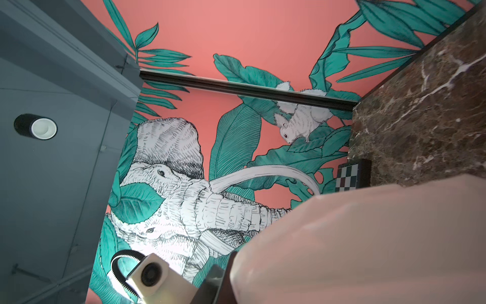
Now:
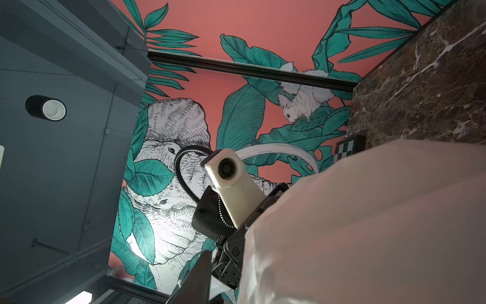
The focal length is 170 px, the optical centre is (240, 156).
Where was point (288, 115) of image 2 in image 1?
[285, 136]
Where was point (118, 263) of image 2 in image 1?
[96, 302]
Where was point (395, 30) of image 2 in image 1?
[396, 49]
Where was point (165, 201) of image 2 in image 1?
[153, 229]
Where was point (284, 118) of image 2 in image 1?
[281, 139]
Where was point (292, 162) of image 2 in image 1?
[291, 185]
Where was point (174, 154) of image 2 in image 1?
[164, 177]
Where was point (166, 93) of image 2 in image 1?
[158, 112]
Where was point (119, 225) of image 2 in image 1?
[100, 256]
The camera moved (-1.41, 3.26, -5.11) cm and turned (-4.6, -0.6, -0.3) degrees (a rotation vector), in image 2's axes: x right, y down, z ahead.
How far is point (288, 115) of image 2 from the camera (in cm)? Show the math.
Same point in image 1: (285, 136)
Lens distortion: small
Corrected for the turn = (285, 136) rotated by (4.6, 0.6, 0.3) degrees = (288, 122)
Shift in y = 122 - 115 = 7 px, too small to triangulate
Depth ~ 75.2 cm
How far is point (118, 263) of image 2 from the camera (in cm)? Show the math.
Same point in image 1: (96, 302)
Lens distortion: small, but non-square pixels can throw off triangulation
Depth ~ 79.7 cm
